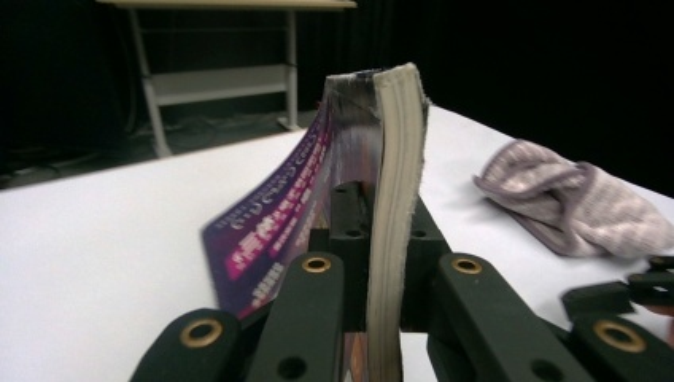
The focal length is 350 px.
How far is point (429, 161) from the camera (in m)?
0.470
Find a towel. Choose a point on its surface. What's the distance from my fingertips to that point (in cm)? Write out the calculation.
Where the fingertips would meet: pixel (366, 214), depth ≈ 11.4 cm
Towel: pixel (571, 202), depth ≈ 33.6 cm
Forward = object depth - fingertip depth = 33.6 - 11.4 = 22.2 cm
Right of the fingertips ≈ 22.0 cm
Down from the fingertips ≈ 0.4 cm
Total distance = √(forward² + right² + down²) = √(22.2² + 22.0² + 0.4²) = 31.3 cm
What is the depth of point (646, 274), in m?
0.237
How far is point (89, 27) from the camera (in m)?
1.255
